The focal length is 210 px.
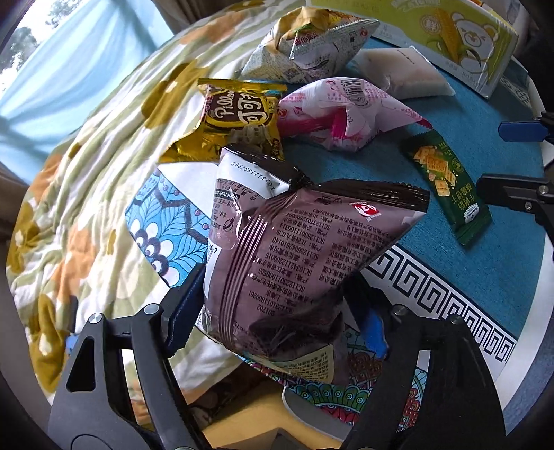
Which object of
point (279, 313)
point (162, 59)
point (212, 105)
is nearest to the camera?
point (279, 313)

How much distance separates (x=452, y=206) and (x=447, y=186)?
0.017 meters

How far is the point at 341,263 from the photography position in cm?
6.9

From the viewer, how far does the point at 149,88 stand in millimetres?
547

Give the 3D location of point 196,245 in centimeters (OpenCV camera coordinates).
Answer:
(-6.5, 2.5, 16.0)

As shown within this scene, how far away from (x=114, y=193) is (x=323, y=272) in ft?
1.969

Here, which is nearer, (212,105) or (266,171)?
(266,171)

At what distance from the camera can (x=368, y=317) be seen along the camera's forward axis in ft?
0.241

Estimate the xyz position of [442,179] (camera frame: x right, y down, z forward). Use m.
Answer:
(0.129, -0.026, 0.130)

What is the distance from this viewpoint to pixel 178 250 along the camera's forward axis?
6.33 inches

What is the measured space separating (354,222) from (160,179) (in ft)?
0.637

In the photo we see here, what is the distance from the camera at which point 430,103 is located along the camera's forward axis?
165 millimetres

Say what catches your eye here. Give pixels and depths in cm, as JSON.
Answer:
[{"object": "dark brown snack bag", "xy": [297, 249], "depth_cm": 7.0}, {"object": "bed", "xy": [104, 155], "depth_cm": 50.1}]

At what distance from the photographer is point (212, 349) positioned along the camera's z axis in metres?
0.339

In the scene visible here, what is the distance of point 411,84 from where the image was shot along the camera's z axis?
148 millimetres

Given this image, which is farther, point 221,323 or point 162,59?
point 162,59

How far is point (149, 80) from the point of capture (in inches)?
22.25

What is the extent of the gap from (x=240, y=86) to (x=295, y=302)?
15.7 cm
